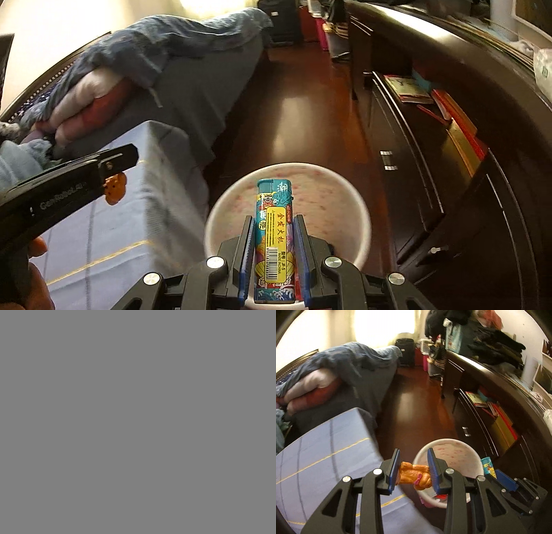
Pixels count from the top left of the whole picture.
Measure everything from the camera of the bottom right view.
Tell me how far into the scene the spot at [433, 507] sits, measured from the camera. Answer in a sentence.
In camera coordinates, the spot at [433, 507] has a depth of 49.3cm.

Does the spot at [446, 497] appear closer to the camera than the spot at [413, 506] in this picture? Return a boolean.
False

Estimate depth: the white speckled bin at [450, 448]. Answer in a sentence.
Judging by eye, the white speckled bin at [450, 448] is 36.3cm from the camera.

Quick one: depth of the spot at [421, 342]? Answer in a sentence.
From where the picture was taken, the spot at [421, 342] is about 165.6cm away.

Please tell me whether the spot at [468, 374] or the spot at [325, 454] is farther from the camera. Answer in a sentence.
Looking at the spot at [468, 374] and the spot at [325, 454], the one further back is the spot at [468, 374].

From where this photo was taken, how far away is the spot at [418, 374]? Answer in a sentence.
Seen from the camera, the spot at [418, 374] lies at a depth of 194.7cm.

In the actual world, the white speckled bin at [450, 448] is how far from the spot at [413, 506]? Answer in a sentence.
As the crow flies, the white speckled bin at [450, 448] to the spot at [413, 506] is 26.3cm.

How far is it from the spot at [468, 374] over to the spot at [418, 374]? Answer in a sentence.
The spot at [418, 374] lies at a distance from the spot at [468, 374] of about 146.0cm.

